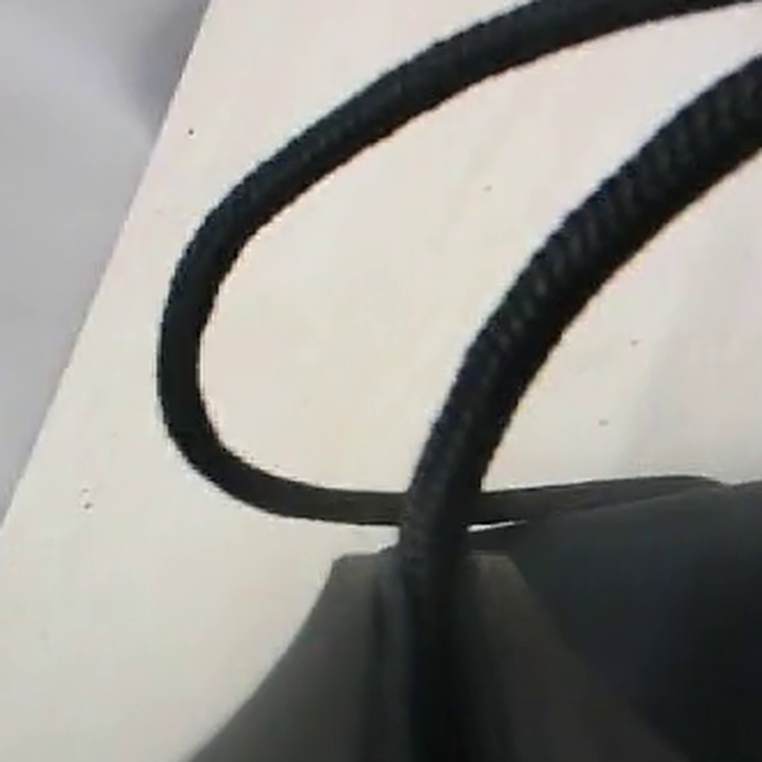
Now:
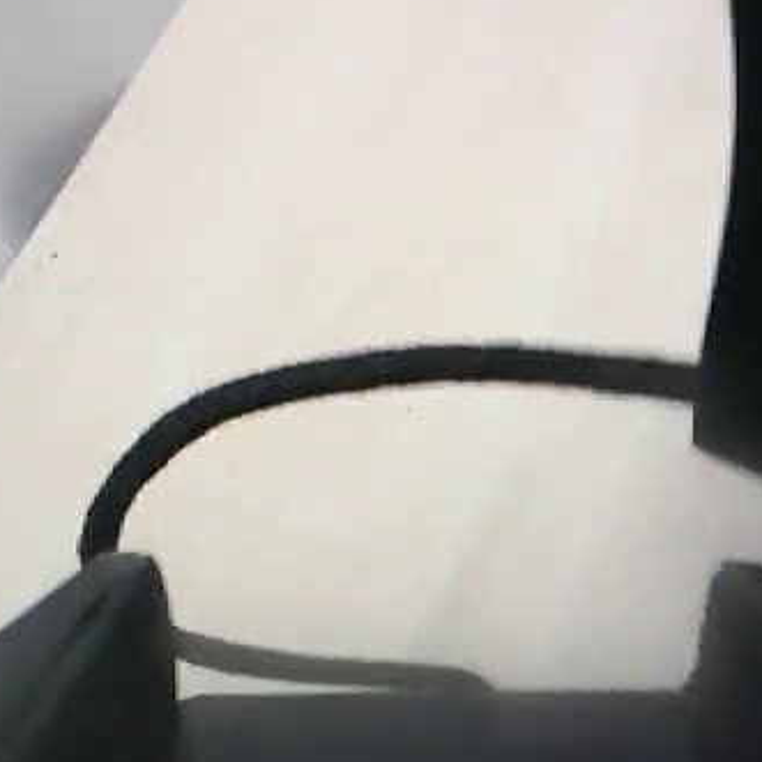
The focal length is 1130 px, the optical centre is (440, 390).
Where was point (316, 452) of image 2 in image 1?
[485, 278]
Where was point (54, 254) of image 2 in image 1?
[190, 131]
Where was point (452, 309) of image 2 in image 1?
[612, 85]
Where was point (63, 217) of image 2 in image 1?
[194, 91]
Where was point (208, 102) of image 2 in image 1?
out of view
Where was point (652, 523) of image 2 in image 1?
out of view
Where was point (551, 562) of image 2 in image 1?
out of view
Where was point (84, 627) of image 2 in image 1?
on the gripper
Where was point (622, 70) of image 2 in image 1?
out of view
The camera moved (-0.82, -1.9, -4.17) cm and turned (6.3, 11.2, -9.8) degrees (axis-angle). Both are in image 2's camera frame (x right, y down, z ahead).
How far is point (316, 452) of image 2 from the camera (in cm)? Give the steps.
Match in image 1: (485, 278)
Lens distortion: small
Without the rotation = (485, 278) rotated by (-6.3, -11.2, 9.8) degrees = (272, 392)
Parallax in y = 392 − 452 = -60 px
Pixels from centre = 392 − 390 = 2 px
Depth = (focal length × move down − pixels from centre × move ahead) / parallax = (1130 × (-1.9) − 2 × (-4.17)) / (-60) = (-2147 − (-8.34)) / (-60) = -2138.66 / (-60) = 35.6 cm
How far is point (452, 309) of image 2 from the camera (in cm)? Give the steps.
Match in image 1: (612, 85)
Lens distortion: small
Without the rotation = (612, 85) rotated by (-6.3, -11.2, 9.8) degrees = (426, 232)
Parallax in y = 232 − 309 = -77 px
Pixels from centre = 232 − 390 = -158 px
Depth = (focal length × move down − pixels from centre × move ahead) / parallax = (1130 × (-1.9) − (-158) × (-4.17)) / (-77) = (-2147 − 658.86) / (-77) = -2805.86 / (-77) = 36.4 cm
